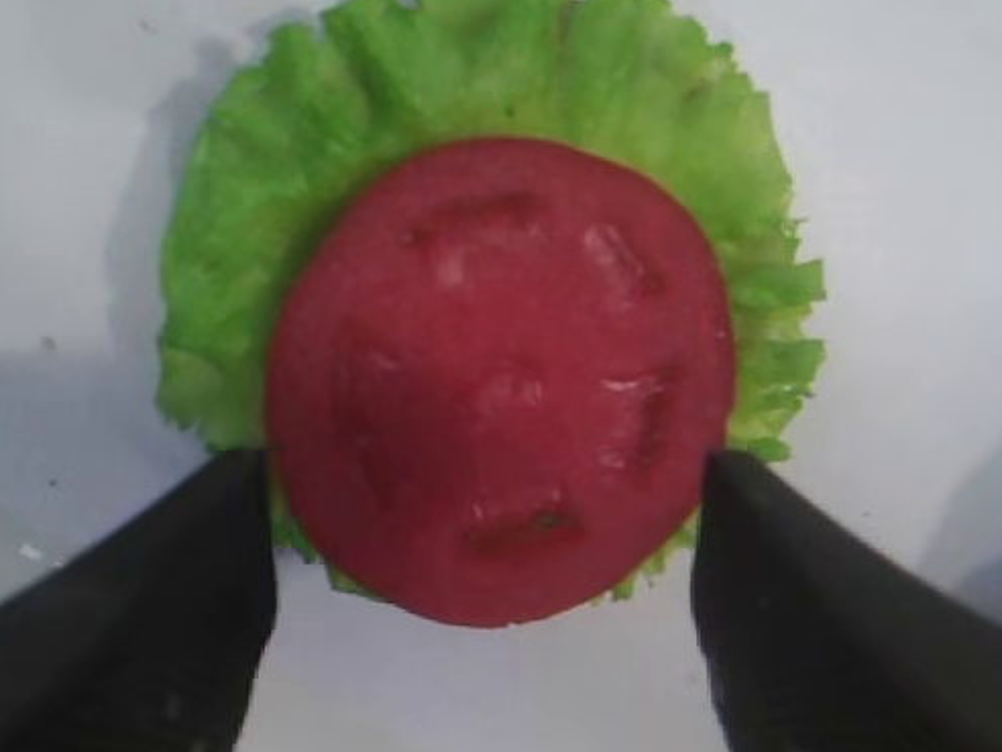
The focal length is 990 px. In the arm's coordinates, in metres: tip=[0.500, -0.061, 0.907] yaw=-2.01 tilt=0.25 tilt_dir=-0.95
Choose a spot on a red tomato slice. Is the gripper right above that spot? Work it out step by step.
Red tomato slice: pixel (497, 384)
Where the gripper would land: (459, 443)
Offset right in the image ≈ 0.006 m
Offset up in the image ≈ 0.010 m
Image right, in the arm's axes = (cos(yaw), sin(yaw)) = (cos(-2.01), sin(-2.01)) = (-0.425, -0.905)
Image up, in the arm's axes = (-sin(yaw), cos(yaw)) = (0.905, -0.425)
Move = offset right × image right + offset up × image up = 0.006 × (-0.425, -0.905) + 0.010 × (0.905, -0.425) = (0.007, -0.010) m
Target = tip + move = (0.500, -0.061) + (0.007, -0.010) = (0.507, -0.071) m
Distance to move = √(0.007² + (-0.010)²) = 0.012 m
Lined up (within 0.02 m)? 0.012 < 0.02, so yes
